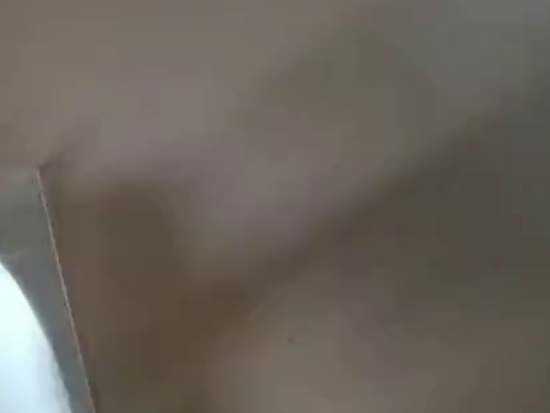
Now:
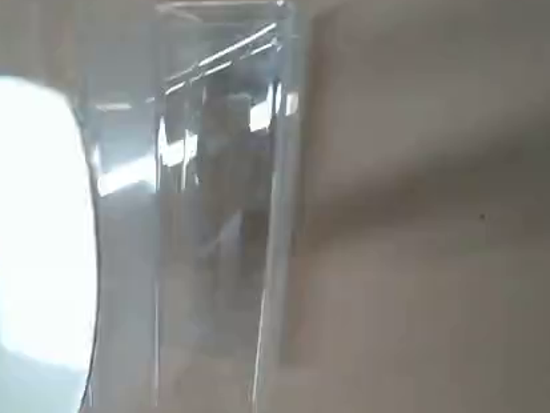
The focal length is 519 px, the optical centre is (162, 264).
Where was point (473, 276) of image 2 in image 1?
[304, 399]
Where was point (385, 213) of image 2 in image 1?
[186, 348]
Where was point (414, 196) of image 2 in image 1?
[210, 321]
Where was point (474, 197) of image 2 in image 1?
[273, 309]
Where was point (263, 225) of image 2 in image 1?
hidden
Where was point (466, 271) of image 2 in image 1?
[295, 395]
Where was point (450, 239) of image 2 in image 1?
[265, 362]
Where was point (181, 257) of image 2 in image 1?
out of view
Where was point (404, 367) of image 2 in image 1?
out of view
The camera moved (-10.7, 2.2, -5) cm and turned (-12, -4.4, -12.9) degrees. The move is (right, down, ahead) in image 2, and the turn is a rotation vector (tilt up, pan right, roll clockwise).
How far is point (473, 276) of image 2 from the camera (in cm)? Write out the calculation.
Same point in image 1: (304, 399)
Lens distortion: small
Corrected for the turn = (304, 399) rotated by (12, 4.4, 12.9) degrees = (320, 322)
Parallax in x = 320 - 473 = -153 px
Pixels from centre = 320 - 162 = 158 px
Depth = (focal length × move right - pixels from centre × move ahead) / parallax = (519 × (-10.7) - 158 × (-5)) / (-153) = (-5553.3 - (-790)) / (-153) = -4763.3 / (-153) = 31.1 cm
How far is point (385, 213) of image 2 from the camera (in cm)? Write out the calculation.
Same point in image 1: (186, 348)
Lens distortion: small
Corrected for the turn = (186, 348) rotated by (12, 4.4, 12.9) degrees = (218, 247)
Parallax in x = 218 - 385 = -167 px
Pixels from centre = 218 - 162 = 56 px
Depth = (focal length × move right - pixels from centre × move ahead) / parallax = (519 × (-10.7) - 56 × (-5)) / (-167) = (-5553.3 - (-280)) / (-167) = -5273.3 / (-167) = 31.6 cm
